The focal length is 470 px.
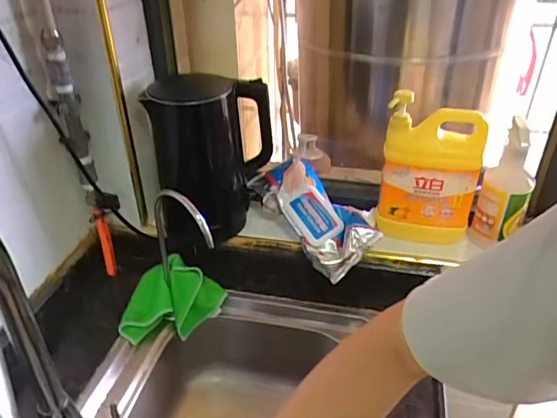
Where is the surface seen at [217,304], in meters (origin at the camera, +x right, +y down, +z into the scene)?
(-0.104, 0.160, 0.785)

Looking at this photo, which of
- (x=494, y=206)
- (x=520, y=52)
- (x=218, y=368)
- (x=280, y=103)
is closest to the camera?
(x=494, y=206)

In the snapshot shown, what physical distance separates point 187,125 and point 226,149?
0.145 metres

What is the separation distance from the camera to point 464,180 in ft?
2.413

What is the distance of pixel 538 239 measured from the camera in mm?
286

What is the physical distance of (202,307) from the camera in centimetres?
77.3

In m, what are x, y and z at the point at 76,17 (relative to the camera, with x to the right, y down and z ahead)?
(-0.301, -0.286, 0.693)

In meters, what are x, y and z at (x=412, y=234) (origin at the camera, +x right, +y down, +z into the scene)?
(0.233, 0.045, 0.809)

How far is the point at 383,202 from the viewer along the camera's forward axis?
78.7 centimetres

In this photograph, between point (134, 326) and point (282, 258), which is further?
point (282, 258)

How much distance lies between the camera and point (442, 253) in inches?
31.84

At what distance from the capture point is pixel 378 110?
4.064ft

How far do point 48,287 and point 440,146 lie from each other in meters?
0.666

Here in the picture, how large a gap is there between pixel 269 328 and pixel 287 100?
5.698ft

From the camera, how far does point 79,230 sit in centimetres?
81.6

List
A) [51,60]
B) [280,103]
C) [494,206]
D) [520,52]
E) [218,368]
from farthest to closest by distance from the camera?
[280,103], [520,52], [218,368], [494,206], [51,60]

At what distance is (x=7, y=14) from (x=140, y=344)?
512mm

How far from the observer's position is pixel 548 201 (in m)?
0.809

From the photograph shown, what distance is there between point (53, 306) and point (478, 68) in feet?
3.214

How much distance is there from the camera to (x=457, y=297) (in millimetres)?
328

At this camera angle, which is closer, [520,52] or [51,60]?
[51,60]

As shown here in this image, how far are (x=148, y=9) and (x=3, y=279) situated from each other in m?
0.615

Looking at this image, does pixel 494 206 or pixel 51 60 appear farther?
pixel 494 206
